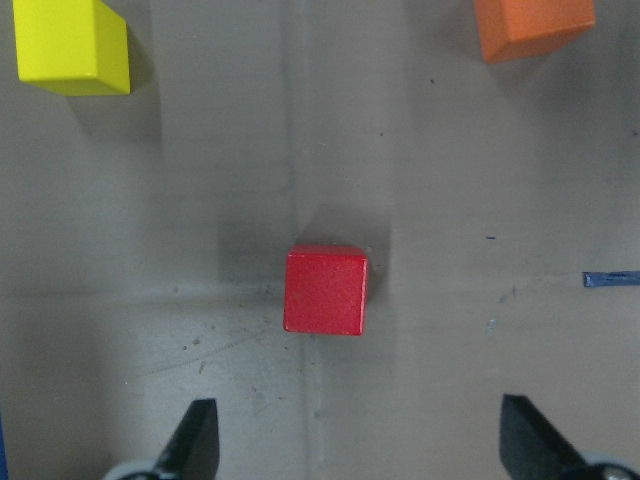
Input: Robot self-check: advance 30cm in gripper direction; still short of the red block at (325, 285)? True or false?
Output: false
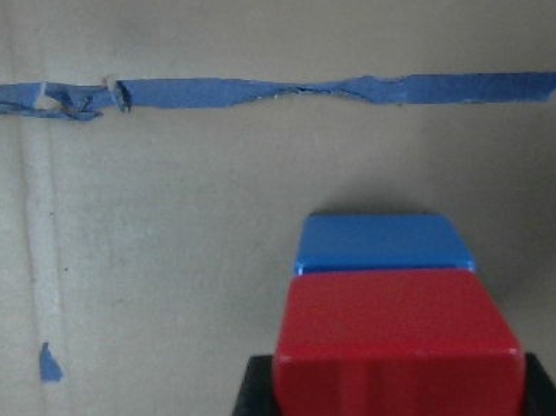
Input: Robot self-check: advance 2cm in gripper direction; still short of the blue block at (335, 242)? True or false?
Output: true
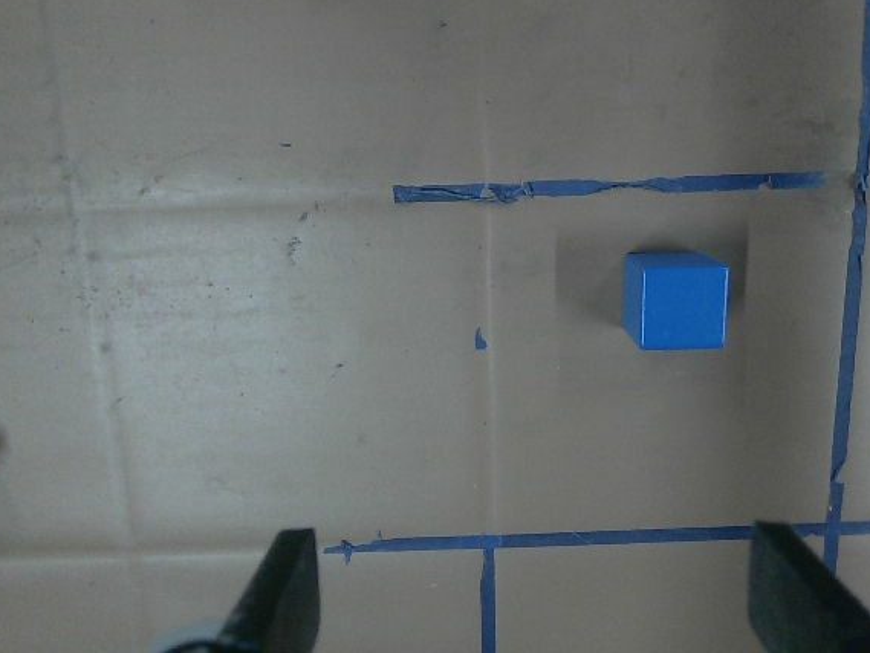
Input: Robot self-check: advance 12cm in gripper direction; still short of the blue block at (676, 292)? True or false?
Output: true
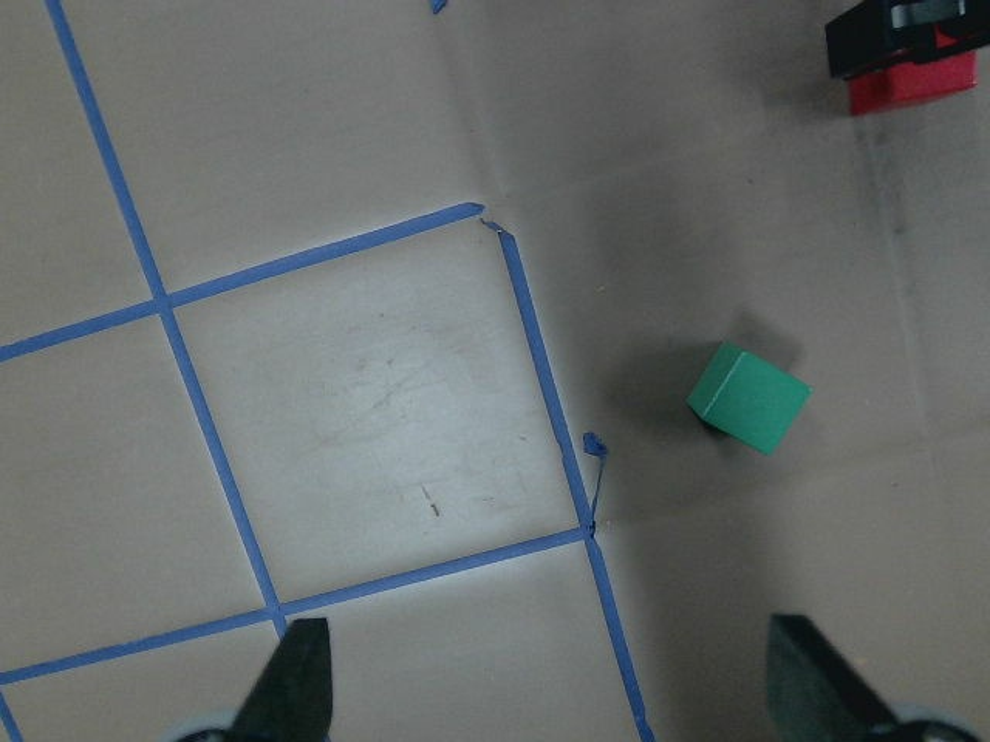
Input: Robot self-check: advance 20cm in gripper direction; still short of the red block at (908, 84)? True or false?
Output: true
